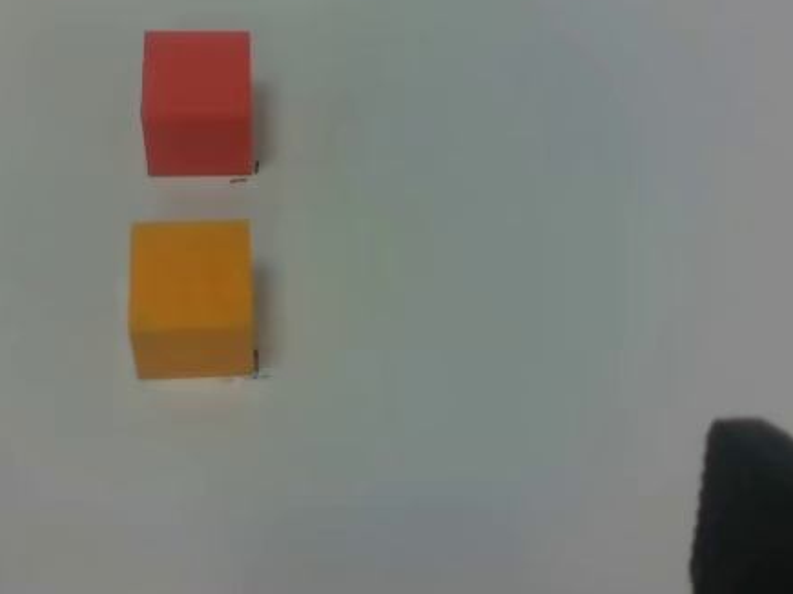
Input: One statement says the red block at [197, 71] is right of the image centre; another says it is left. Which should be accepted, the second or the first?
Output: the second
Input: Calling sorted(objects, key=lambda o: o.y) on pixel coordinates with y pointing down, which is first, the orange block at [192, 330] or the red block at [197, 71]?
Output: the red block
